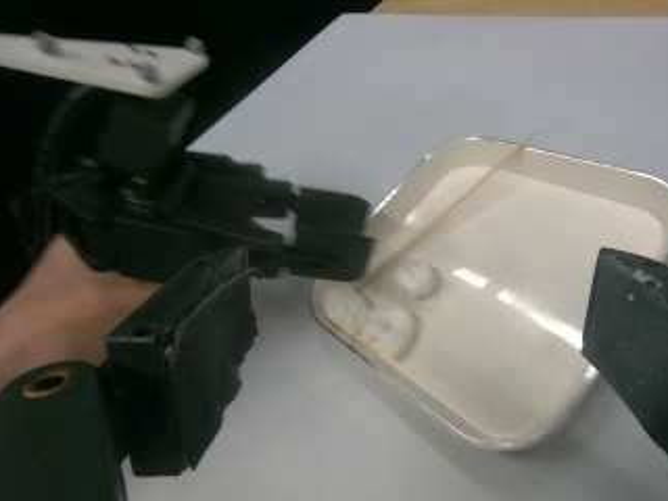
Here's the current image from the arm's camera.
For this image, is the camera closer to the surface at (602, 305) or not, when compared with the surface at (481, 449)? yes
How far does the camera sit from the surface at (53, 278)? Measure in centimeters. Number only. 22.4
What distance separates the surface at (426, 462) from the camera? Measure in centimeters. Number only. 18.9
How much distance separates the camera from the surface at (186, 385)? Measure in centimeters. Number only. 7.1
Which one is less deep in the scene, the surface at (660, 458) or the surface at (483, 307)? surface at (660, 458)
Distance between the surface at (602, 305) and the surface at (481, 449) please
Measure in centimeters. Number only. 12.0
